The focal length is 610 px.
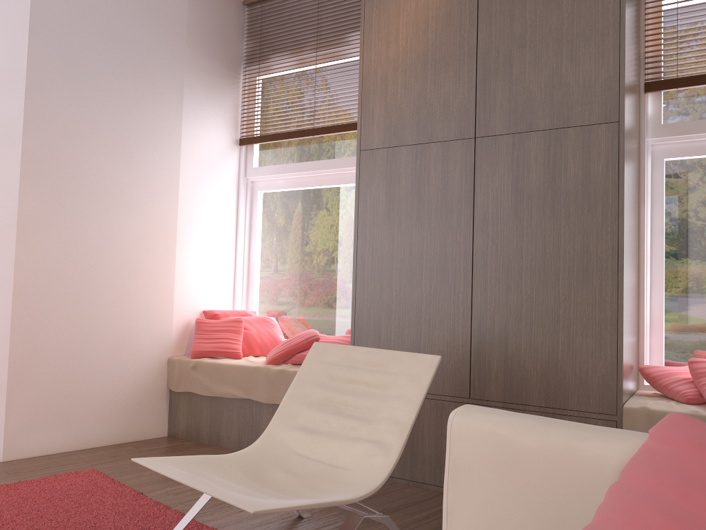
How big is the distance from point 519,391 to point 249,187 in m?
2.71

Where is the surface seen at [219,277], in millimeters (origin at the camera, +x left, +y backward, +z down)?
(989, -4533, 89)

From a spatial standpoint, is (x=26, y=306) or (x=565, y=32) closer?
(x=565, y=32)

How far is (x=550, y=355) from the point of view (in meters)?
2.86

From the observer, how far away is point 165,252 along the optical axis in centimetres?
412

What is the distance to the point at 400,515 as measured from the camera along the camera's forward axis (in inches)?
108

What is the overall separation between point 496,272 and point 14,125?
2.80 metres

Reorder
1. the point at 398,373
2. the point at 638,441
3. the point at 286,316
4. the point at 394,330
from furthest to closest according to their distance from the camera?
1. the point at 286,316
2. the point at 394,330
3. the point at 398,373
4. the point at 638,441

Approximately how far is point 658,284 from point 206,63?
10.9 feet

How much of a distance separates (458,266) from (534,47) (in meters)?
1.13

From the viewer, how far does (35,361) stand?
11.5 feet

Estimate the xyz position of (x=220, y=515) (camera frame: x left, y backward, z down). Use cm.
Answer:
(58, -266, 109)

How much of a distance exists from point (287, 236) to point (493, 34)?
214cm

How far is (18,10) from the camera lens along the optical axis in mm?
3517

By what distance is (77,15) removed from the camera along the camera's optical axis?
3.71m

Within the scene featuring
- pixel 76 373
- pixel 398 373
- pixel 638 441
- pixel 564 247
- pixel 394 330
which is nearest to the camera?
pixel 638 441

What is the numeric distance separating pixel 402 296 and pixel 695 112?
1.81m

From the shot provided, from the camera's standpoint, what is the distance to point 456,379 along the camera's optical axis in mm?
3092

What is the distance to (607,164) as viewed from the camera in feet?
9.15

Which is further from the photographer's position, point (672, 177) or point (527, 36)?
point (672, 177)

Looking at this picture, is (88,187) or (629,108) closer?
(629,108)

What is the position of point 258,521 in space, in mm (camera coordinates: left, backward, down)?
(402, -2609, 1093)

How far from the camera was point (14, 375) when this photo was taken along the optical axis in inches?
135
